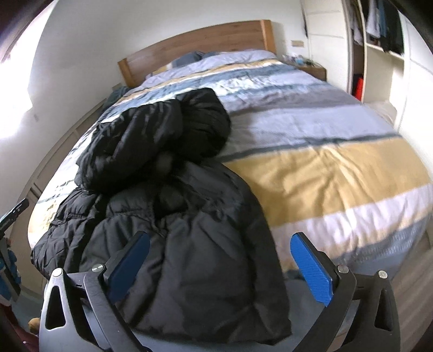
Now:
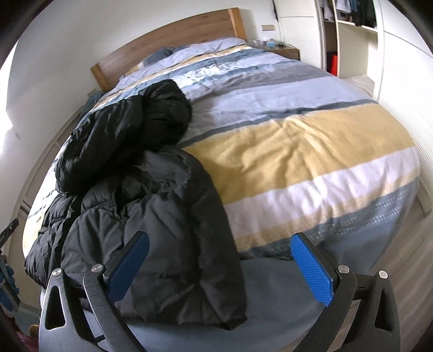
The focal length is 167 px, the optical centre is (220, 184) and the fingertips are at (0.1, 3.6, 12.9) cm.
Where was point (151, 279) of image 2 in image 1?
[207, 300]
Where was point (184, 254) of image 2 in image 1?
[241, 277]
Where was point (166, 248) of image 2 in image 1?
[222, 271]
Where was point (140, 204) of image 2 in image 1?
[185, 221]
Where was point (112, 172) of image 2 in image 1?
[146, 177]
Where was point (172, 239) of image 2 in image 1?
[228, 262]
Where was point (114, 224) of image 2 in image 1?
[152, 236]
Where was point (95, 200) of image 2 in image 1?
[128, 206]
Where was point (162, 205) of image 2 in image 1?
[215, 226]
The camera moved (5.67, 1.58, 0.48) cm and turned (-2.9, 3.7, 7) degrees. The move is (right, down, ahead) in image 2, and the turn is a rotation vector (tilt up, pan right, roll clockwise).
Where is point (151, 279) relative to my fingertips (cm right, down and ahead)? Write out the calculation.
In image 1: (207, 300)
Lens distortion: too large to triangulate
Estimated depth ≈ 13.0 cm
Right of the camera ≈ -6.5 cm
Down from the camera ≈ 9.0 cm
Offset = (right, down, depth) − fingertips = (-6.5, 9.0, 13.0) − (0.1, 3.6, 12.9) = (-6.6, 5.4, 0.1) cm
Is that point where the fingertips would close? no
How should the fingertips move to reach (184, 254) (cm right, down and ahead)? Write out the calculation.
In image 1: (241, 277)
Lens distortion: too large to triangulate
Estimated depth ≈ 14.6 cm
Right of the camera ≈ -3.4 cm
Down from the camera ≈ 6.7 cm
Offset = (right, down, depth) − fingertips = (-3.4, 6.7, 14.6) − (0.1, 3.6, 12.9) = (-3.5, 3.1, 1.7) cm
Is that point where the fingertips would close? no
